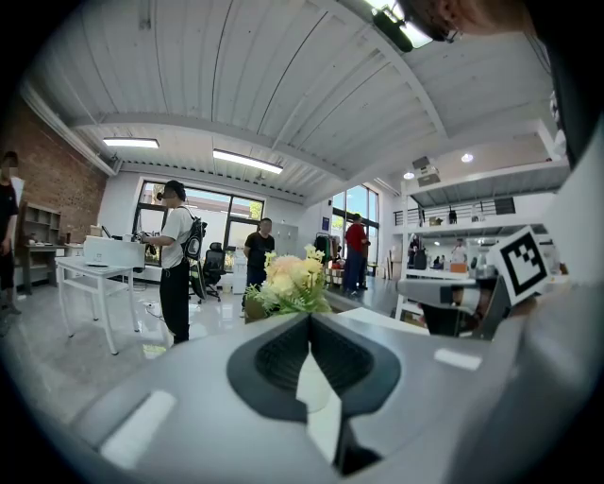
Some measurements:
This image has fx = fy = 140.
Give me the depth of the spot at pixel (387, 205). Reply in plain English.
Along the camera's viewing axis, the spot at pixel (387, 205) is 6400 mm out.
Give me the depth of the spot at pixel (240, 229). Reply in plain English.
Along the camera's viewing axis, the spot at pixel (240, 229) is 3721 mm out.
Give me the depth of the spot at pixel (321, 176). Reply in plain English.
Along the camera's viewing axis, the spot at pixel (321, 176) is 3066 mm out.
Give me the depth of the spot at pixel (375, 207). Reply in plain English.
Along the camera's viewing axis, the spot at pixel (375, 207) is 6425 mm out.
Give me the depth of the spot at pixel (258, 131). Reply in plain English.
Along the camera's viewing axis, the spot at pixel (258, 131) is 1802 mm out.
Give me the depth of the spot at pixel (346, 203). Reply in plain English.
Along the camera's viewing axis, the spot at pixel (346, 203) is 5539 mm out.
